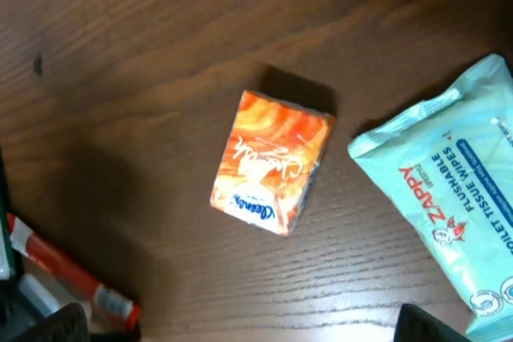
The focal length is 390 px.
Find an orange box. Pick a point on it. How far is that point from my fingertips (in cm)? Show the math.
Where the fingertips would meet: at (236, 339), depth ≈ 9.5 cm
Orange box: at (279, 134), depth ≈ 21.3 cm
Ahead = object depth - fingertip depth = 21.3 - 9.5 = 11.8 cm
Right of the fingertips ≈ 2.4 cm
Down from the fingertips ≈ -7.0 cm
Straight-line distance = √(ahead² + right² + down²) = √(11.8² + 2.4² + (-7.0)²) = 13.9 cm
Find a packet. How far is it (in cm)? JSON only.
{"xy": [462, 159], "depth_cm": 18.9}
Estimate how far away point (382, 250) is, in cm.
23.3
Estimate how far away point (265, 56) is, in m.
0.24
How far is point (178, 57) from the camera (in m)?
0.26
